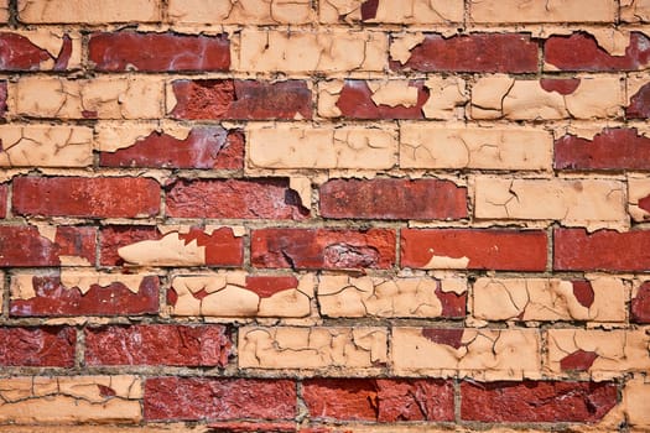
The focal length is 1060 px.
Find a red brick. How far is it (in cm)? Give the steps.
Pixel: (536, 401)
Edges: (461, 402), (617, 400)
Apparent size = sqrt((617 - 461)^2 + (402 - 400)^2) = 156 px
Actual size ≈ 20.5 cm
Distance = focal length * actual size / apparent size = 1060 * 20.5 / 156 = 139.3 cm
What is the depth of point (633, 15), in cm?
139.2
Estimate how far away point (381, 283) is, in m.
1.391
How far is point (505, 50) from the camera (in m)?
1.393
